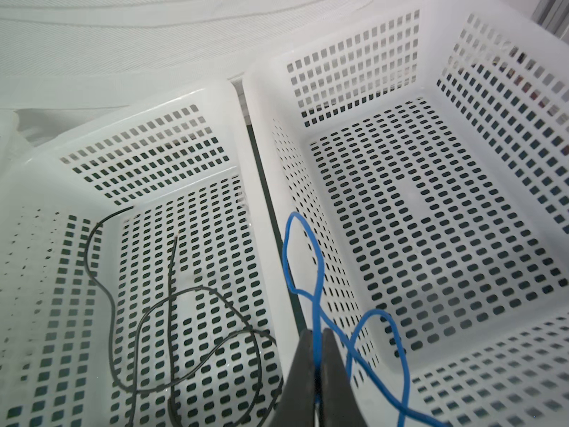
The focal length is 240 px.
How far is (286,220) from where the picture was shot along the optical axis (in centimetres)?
17.4

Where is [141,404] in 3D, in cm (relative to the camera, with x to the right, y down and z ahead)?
(-13.4, 17.0, 25.5)

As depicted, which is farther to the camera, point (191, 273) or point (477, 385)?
point (191, 273)

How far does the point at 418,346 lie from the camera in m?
0.199

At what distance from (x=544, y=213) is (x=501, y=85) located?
0.417 feet

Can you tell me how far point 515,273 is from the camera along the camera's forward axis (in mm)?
195

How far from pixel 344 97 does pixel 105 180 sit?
316mm

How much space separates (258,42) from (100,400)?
39.7cm

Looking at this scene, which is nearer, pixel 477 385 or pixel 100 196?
pixel 477 385

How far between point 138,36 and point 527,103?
41.1 cm

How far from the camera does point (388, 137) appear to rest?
295 mm

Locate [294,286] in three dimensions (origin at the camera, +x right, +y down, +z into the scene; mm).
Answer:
(8, 42, 151)

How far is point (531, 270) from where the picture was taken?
19.2cm

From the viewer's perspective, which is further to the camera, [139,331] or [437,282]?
[139,331]

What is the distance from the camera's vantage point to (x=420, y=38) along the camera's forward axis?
26.3 centimetres

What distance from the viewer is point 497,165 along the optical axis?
9.04 inches

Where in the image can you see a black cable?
[172, 299]

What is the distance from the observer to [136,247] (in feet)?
1.098
